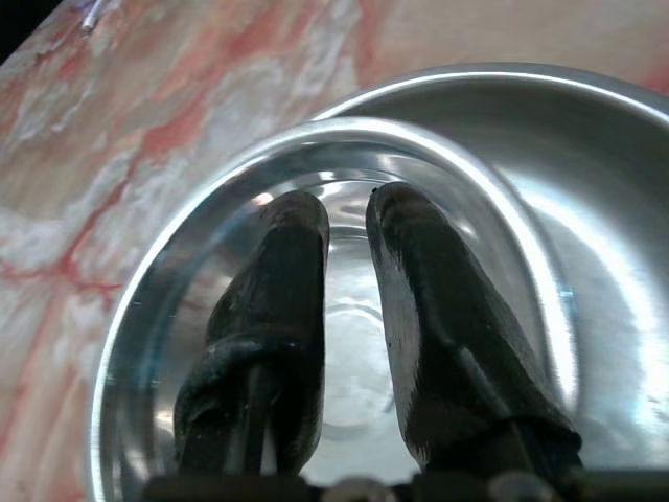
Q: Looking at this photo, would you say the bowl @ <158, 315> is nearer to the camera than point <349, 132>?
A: No.
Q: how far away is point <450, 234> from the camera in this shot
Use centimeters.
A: 7.3 centimeters.
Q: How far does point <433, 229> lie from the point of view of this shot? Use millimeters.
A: 73 millimeters.
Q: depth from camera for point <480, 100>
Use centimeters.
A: 14.2 centimeters.
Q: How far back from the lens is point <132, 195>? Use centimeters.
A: 30.5 centimeters.
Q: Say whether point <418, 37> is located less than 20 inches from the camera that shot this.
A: Yes.
